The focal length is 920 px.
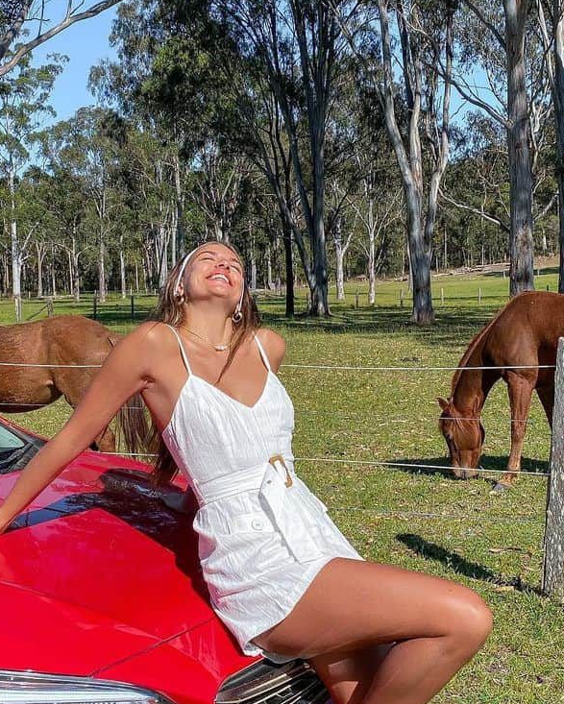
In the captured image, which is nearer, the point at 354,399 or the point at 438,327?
the point at 354,399

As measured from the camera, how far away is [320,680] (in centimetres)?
243

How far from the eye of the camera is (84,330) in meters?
8.67

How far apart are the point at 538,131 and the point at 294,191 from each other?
13174mm

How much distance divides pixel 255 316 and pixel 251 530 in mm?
743

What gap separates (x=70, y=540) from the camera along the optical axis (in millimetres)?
2505

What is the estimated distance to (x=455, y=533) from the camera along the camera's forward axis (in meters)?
6.43

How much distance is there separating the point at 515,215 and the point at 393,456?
12.6m

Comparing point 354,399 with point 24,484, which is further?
point 354,399

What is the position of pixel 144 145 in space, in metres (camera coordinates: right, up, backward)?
(-7.23, 10.80, -48.47)

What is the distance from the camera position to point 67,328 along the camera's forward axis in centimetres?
866

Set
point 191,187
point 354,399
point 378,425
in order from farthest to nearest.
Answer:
point 191,187 → point 354,399 → point 378,425

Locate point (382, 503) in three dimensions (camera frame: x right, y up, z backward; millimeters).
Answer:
(795, -1206, -7342)

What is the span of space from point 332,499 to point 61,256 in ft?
240

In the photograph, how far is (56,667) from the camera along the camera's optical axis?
1858mm

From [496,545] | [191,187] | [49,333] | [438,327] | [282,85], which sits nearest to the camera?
[496,545]

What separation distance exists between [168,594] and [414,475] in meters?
6.31

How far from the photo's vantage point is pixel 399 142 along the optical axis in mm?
28566

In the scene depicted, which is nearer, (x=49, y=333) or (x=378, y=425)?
(x=49, y=333)

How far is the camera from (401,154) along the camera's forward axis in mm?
28587

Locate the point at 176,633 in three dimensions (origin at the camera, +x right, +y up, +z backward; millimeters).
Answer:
(-251, -669, -2155)

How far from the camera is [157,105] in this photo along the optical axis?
1342 inches

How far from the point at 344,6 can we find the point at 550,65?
7.91 meters
